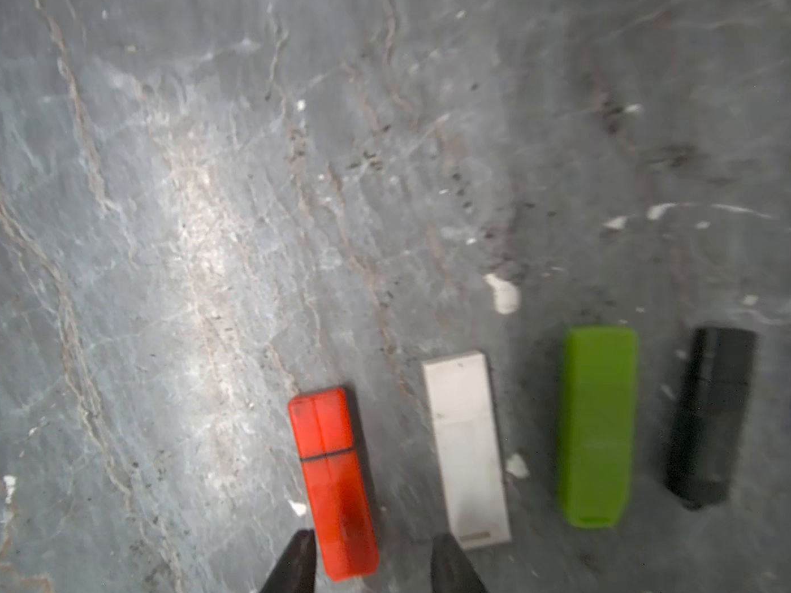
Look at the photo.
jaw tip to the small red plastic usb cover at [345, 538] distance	1in
